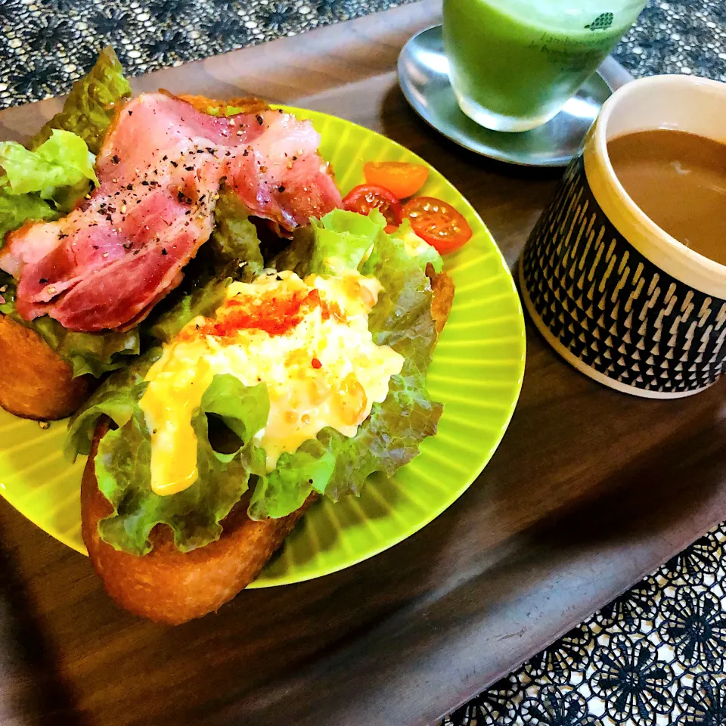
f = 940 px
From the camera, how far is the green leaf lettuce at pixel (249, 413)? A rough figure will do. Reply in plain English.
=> Close to 0.27 m.
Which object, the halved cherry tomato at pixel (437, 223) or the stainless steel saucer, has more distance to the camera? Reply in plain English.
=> Probably the stainless steel saucer.
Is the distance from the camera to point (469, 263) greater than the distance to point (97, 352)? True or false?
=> True
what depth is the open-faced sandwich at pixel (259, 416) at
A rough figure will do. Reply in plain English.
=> 0.28 m or so.
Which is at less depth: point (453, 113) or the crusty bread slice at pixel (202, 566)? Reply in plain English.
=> The crusty bread slice at pixel (202, 566) is nearer the lens.
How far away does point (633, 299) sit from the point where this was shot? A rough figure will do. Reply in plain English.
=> Looks like 0.31 m.
